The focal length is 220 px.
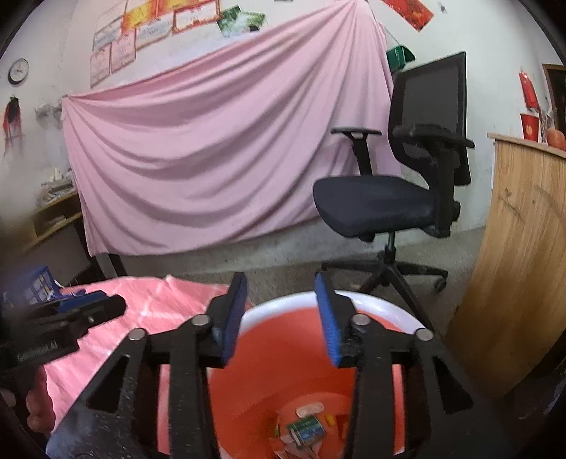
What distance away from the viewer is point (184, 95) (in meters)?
0.815

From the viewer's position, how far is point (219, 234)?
1.049m

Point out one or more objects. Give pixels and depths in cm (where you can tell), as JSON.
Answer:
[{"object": "pink sheet", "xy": [219, 152], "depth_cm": 92.1}, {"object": "green packet", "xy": [307, 430]}, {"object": "wooden counter", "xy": [524, 254]}, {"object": "blue box", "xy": [35, 286]}, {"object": "black office chair", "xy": [400, 198], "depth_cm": 54.7}]

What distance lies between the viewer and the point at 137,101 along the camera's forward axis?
0.790 metres

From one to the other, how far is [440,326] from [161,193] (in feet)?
4.609

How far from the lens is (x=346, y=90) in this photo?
32.28 inches

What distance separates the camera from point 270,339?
0.907 ft

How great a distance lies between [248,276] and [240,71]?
105.6cm

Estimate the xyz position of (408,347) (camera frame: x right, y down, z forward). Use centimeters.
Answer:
(4.8, 4.5, 6.1)

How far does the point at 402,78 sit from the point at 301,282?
1081 millimetres

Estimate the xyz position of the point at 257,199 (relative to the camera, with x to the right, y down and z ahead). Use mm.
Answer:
(-99, -119, 994)

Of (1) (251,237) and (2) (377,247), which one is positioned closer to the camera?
(1) (251,237)

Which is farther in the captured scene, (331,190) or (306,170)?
(306,170)

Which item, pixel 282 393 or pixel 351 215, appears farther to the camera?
pixel 351 215

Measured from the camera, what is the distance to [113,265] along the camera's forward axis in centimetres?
116.9

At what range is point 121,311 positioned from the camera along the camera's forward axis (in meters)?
0.127

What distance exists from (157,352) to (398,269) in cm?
88.5

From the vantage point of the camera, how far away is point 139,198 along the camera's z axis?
95.5cm
